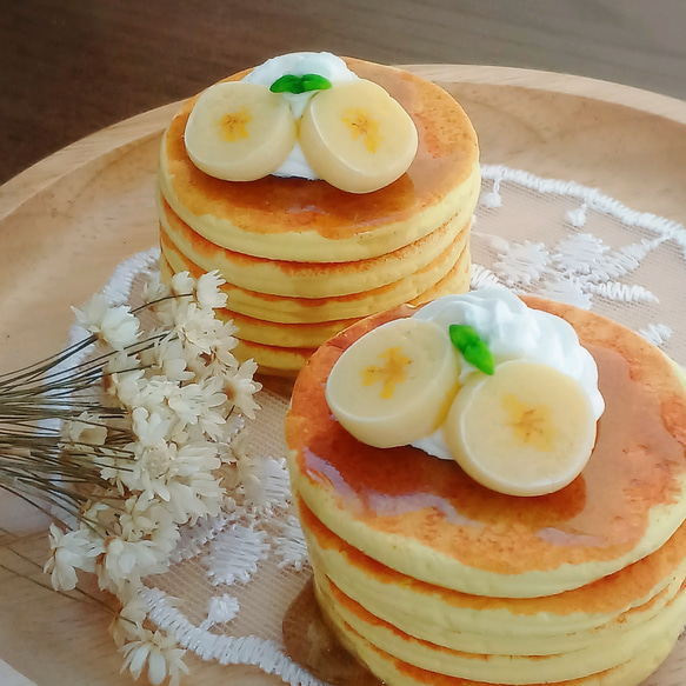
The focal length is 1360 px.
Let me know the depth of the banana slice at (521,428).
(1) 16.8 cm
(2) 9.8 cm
(1)
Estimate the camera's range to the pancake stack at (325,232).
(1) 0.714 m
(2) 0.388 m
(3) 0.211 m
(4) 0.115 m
(3)
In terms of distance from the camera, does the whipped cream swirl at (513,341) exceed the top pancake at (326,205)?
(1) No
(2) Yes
(1)
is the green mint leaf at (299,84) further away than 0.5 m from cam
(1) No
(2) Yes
(1)
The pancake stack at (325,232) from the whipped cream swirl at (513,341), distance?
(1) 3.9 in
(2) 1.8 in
(2)
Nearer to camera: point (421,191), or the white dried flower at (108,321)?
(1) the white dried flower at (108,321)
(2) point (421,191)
(1)
